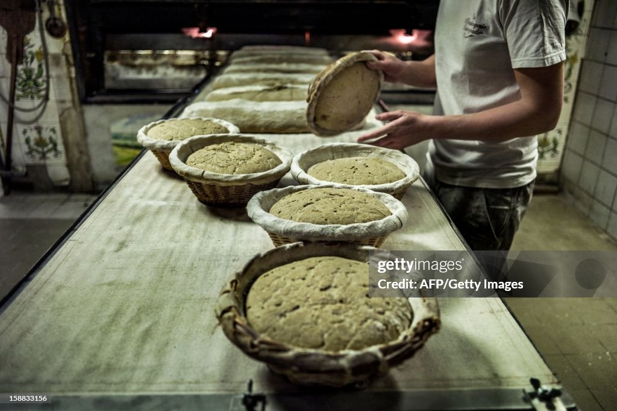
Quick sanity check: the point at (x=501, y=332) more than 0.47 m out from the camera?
Yes.
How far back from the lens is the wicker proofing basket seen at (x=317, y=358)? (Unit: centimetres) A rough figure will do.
75
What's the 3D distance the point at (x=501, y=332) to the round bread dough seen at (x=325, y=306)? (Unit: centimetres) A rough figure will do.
25
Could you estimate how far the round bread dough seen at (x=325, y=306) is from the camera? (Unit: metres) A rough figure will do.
0.83
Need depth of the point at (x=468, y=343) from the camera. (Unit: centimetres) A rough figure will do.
89
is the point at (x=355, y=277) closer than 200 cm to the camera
Yes.
